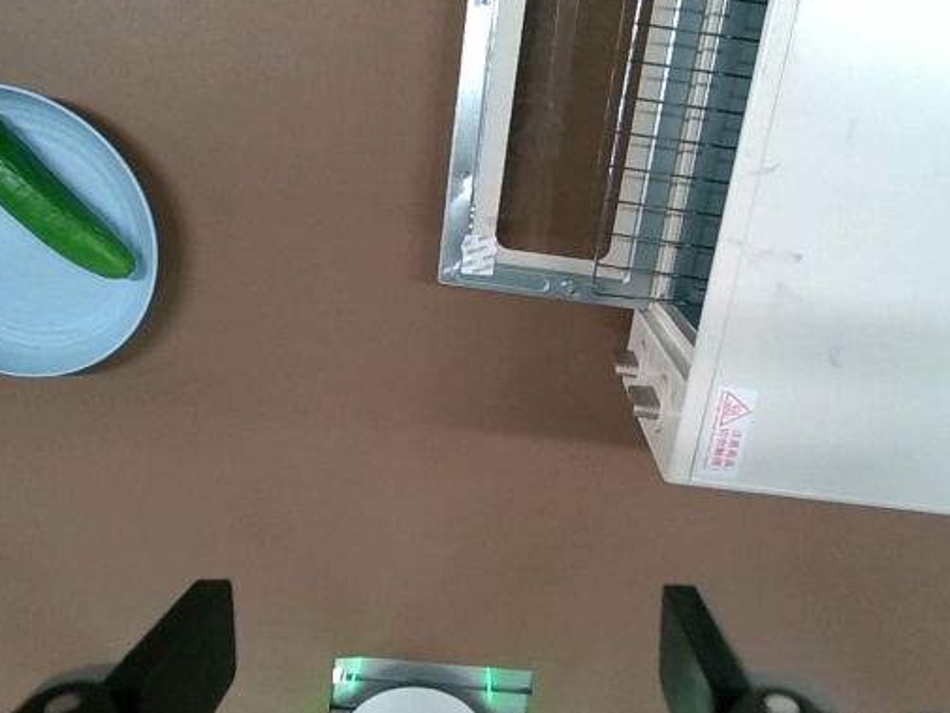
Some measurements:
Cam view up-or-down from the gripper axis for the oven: up
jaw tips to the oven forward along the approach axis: 22.4 cm
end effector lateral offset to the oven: right by 14.7 cm
